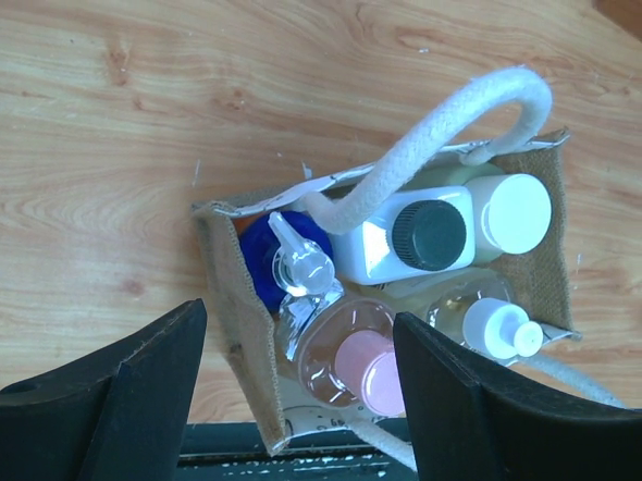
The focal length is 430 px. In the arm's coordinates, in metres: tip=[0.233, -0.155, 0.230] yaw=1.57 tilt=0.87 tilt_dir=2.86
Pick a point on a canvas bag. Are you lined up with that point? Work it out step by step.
Canvas bag: pixel (287, 414)
Spot straight below the gripper: (261, 296)
Offset right in the image ≈ 0.021 m
Offset up in the image ≈ -0.069 m
Image right, in the arm's axes = (cos(yaw), sin(yaw)) = (cos(1.57), sin(1.57)) = (0.001, 1.000)
Image up, in the arm's axes = (-sin(yaw), cos(yaw)) = (-1.000, 0.001)
Move = offset right × image right + offset up × image up = 0.021 × (0.001, 1.000) + (-0.069) × (-1.000, 0.001) = (0.069, 0.021) m
Target = tip + move = (0.233, -0.155) + (0.069, 0.021) = (0.302, -0.134) m
Distance to move = √(0.069² + 0.021²) = 0.072 m
Lined up (within 0.02 m)? 0.072 ≥ 0.02, so no
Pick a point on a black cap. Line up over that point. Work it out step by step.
Black cap: pixel (428, 236)
Spot straight below the gripper: (261, 296)
Offset right in the image ≈ 0.076 m
Offset up in the image ≈ 0.031 m
Image right, in the arm's axes = (cos(yaw), sin(yaw)) = (cos(1.57), sin(1.57)) = (0.001, 1.000)
Image up, in the arm's axes = (-sin(yaw), cos(yaw)) = (-1.000, 0.001)
Move = offset right × image right + offset up × image up = 0.076 × (0.001, 1.000) + 0.031 × (-1.000, 0.001) = (-0.031, 0.076) m
Target = tip + move = (0.233, -0.155) + (-0.031, 0.076) = (0.202, -0.079) m
Distance to move = √((-0.031)² + 0.076²) = 0.082 m
Lined up already (within 0.02 m)? 0.082 ≥ 0.02, so no
